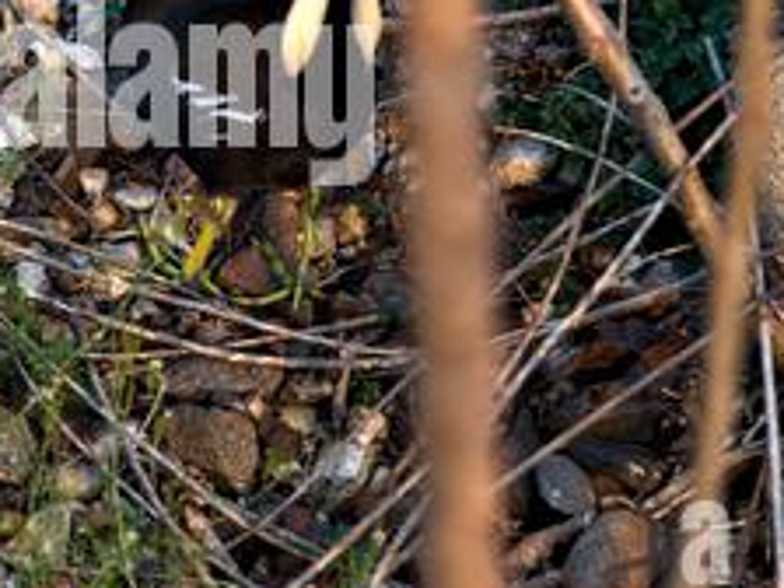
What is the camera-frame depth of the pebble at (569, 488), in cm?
463.3
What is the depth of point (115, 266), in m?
4.941
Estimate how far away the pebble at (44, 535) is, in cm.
438.3
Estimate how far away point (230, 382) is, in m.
4.824
